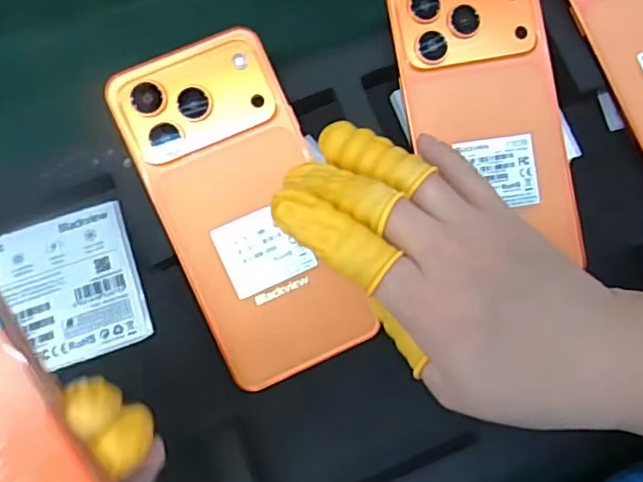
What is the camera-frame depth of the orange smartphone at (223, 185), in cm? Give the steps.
Edges: (174, 52), (318, 364)
Physical size across the line of sight ~ 16.4 cm
Apparent size = sqrt((318 - 174)**2 + (364 - 52)**2) = 344 px
Focal length ~ 580 px
Distance = focal length * physical size / apparent size = 580 * 16.4 / 344 = 27.7 cm
